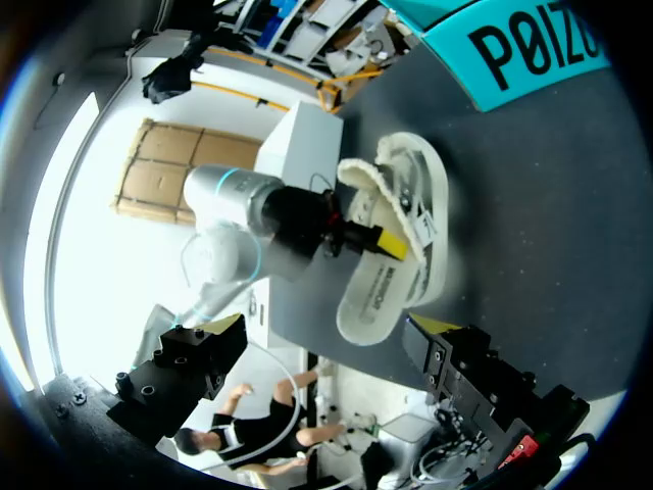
The spot at (305, 348) is farther from the camera than the shoe at pixel (413, 188) by twenty-nine centimetres.
From where the picture was taken, the spot at (430, 164) is about twenty-six centimetres away.
Between the spot at (270, 99) and the spot at (401, 334), the one that comes first in depth is the spot at (401, 334).
The distance between the lens and the spot at (254, 215) is twenty-eight centimetres.
Of the spot at (454, 120) and the spot at (230, 74), the one nearer the lens is the spot at (454, 120).
The distance separating the spot at (454, 120) and the shoe at pixel (413, 188) is roughly sixteen centimetres.
